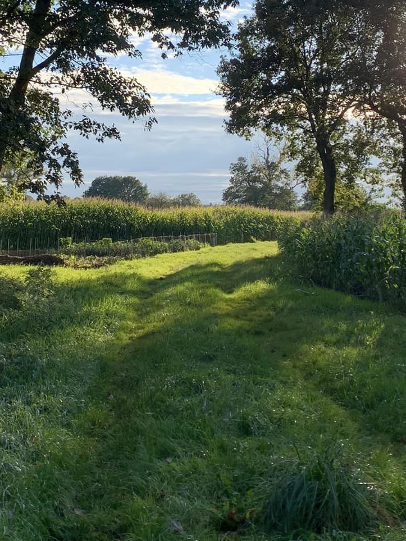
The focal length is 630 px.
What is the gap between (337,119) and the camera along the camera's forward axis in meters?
30.8

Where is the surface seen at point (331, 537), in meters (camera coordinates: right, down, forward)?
(0.82, 1.65, 4.38)

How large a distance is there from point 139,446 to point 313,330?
16.4 ft

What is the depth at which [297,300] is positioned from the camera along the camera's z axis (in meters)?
13.4

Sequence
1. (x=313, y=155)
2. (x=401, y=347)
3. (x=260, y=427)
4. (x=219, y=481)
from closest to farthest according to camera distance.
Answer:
1. (x=219, y=481)
2. (x=260, y=427)
3. (x=401, y=347)
4. (x=313, y=155)

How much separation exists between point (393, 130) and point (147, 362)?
984 inches

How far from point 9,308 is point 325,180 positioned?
75.9 feet

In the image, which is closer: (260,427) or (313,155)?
(260,427)

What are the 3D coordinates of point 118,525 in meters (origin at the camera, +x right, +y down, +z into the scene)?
(-0.63, 1.84, 5.12)

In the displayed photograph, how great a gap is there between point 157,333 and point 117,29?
7723mm

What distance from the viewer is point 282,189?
68.7m

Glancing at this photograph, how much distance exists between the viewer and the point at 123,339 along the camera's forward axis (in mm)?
10987

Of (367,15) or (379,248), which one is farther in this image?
(367,15)

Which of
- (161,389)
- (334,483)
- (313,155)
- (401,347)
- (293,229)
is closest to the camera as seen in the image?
(334,483)

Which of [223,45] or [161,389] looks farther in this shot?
[223,45]

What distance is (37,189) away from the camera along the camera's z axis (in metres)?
13.8

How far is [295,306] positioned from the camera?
12907 millimetres

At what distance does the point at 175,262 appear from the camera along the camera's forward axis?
2336 centimetres

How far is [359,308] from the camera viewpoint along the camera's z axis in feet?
41.1

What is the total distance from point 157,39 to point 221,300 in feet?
23.8

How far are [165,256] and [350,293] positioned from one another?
41.2 ft

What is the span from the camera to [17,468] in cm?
540

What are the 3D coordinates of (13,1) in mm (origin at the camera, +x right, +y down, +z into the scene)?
(-4186, -5868, 12960)
